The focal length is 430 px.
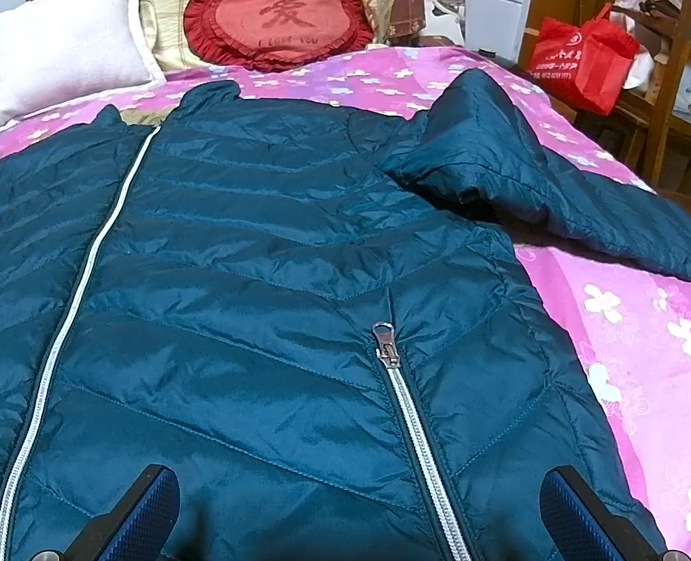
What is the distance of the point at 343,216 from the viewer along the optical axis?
298mm

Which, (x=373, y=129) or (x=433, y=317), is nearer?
(x=433, y=317)

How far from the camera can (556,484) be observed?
0.091 m

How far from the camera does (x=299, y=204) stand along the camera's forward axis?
302 mm

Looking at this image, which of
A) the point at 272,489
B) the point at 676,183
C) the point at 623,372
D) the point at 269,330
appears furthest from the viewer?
the point at 676,183

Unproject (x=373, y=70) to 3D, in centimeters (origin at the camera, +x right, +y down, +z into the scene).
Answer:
(5.4, -43.9, 81.7)

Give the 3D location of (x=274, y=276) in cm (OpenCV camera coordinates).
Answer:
(-3.9, -0.2, 23.3)

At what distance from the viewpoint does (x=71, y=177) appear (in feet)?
1.156

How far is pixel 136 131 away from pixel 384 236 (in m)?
0.339

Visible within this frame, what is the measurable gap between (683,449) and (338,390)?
210mm

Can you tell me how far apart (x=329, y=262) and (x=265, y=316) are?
0.053 metres

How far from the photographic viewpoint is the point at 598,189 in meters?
0.392

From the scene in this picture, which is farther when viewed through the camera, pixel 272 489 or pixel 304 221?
pixel 304 221

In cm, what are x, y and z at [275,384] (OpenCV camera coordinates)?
(-3.0, 4.4, 17.6)

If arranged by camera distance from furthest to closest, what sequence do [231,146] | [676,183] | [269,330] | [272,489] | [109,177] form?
[676,183] > [231,146] > [109,177] > [269,330] > [272,489]

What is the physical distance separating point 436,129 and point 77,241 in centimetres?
28.5

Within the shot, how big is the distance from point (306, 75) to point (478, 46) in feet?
2.294

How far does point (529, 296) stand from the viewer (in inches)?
9.50

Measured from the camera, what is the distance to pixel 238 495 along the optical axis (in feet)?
0.443

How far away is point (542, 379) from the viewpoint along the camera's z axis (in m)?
0.186

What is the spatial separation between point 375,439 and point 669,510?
166mm

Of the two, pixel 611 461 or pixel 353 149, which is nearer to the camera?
pixel 611 461

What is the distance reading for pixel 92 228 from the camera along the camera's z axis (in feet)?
0.931
